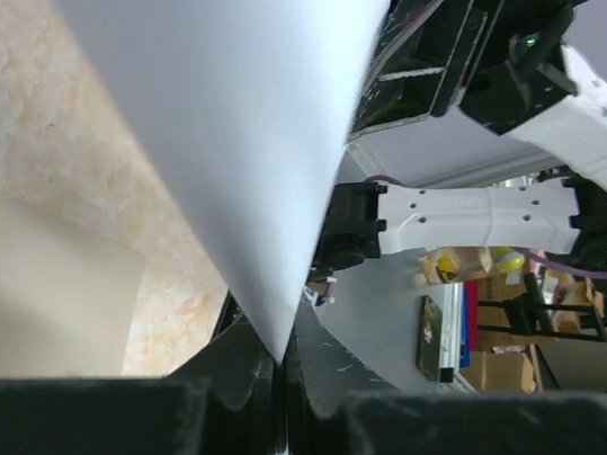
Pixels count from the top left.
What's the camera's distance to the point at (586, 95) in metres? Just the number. 0.357
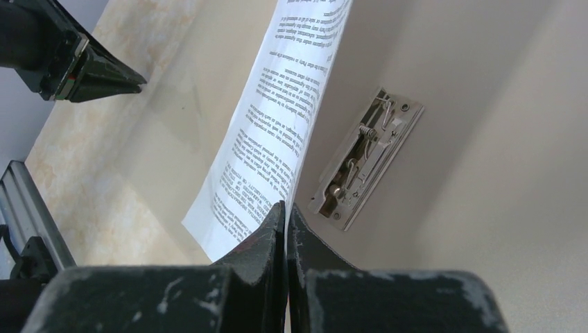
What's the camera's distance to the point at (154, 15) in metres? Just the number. 0.404
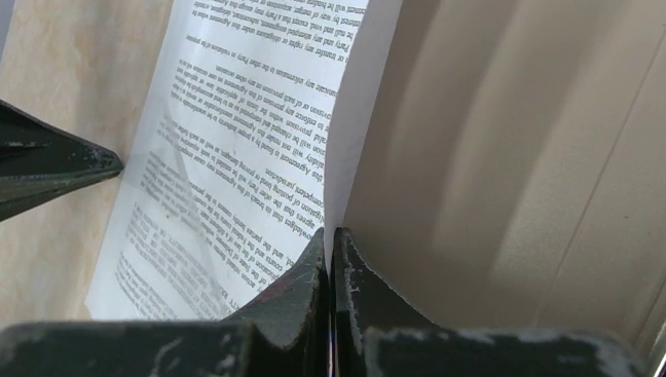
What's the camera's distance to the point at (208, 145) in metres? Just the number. 0.210
